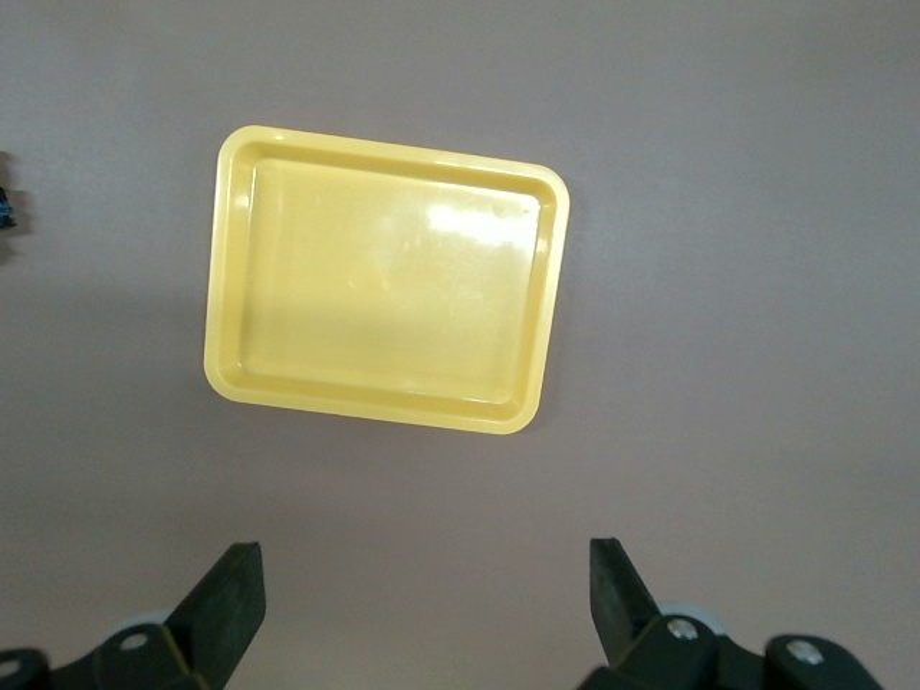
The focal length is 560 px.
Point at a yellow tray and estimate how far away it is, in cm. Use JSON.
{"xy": [384, 273], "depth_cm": 55.8}
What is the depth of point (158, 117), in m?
0.534
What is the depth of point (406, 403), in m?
0.564
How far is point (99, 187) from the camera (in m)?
0.544
